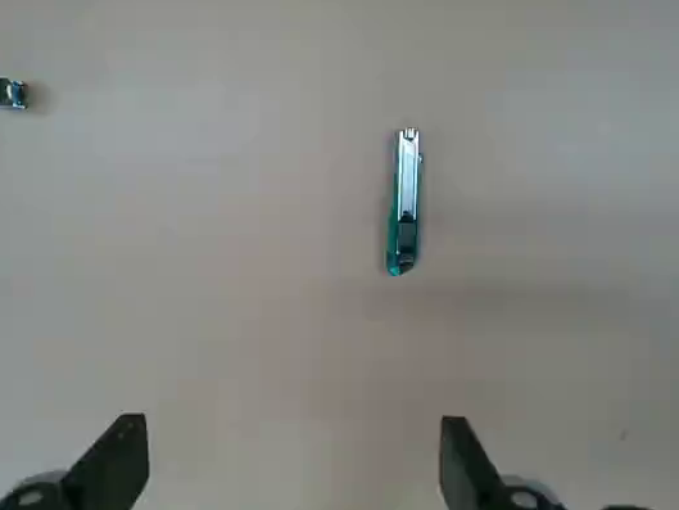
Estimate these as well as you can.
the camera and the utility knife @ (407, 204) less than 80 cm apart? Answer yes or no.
yes

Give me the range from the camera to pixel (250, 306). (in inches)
about 24 in

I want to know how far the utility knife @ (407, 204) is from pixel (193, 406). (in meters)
about 0.37 m

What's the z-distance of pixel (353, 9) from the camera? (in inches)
about 22 in

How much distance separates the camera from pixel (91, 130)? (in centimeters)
about 57 cm

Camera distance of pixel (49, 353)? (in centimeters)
about 61 cm

